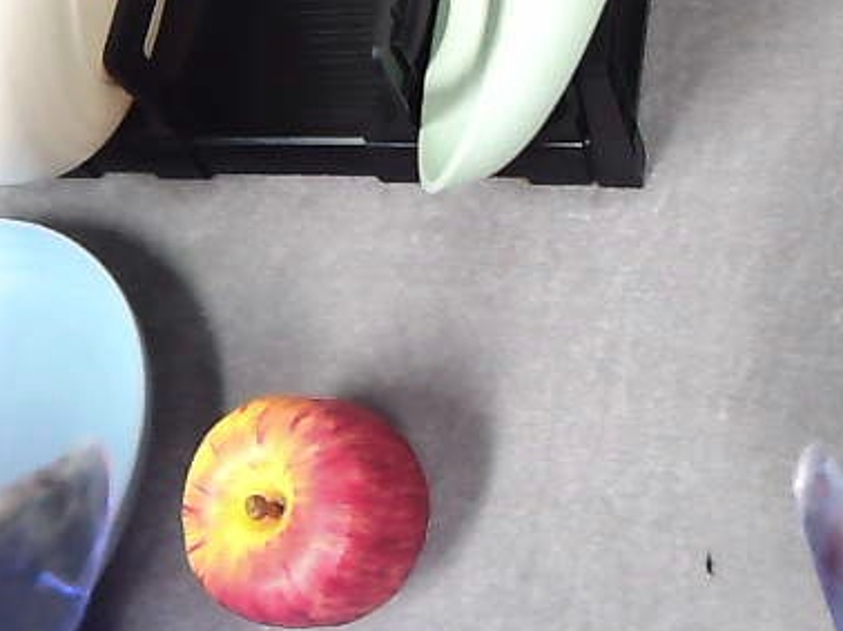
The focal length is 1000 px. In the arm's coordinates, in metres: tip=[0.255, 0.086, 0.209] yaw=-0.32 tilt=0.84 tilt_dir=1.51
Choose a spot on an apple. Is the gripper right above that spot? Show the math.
Apple: at (306, 493)
Where the gripper would land: (632, 628)
Gap right in the picture ≈ -0.084 m
Gap up in the picture ≈ 0.032 m
Picture right, in the arm's axes = (cos(yaw), sin(yaw)) = (cos(-0.32), sin(-0.32)) = (0.949, -0.315)
Picture up, in the arm's axes = (-sin(yaw), cos(yaw)) = (0.315, 0.949)
Move = gap right × picture right + gap up × picture up = -0.084 × (0.949, -0.315) + 0.032 × (0.315, 0.949) = (-0.070, 0.057) m
Target = tip + move = (0.255, 0.086) + (-0.070, 0.057) = (0.185, 0.143) m
Distance to move = √((-0.070)² + 0.057²) = 0.090 m
Lined up (within 0.02 m)? 0.090 ≥ 0.02, so no
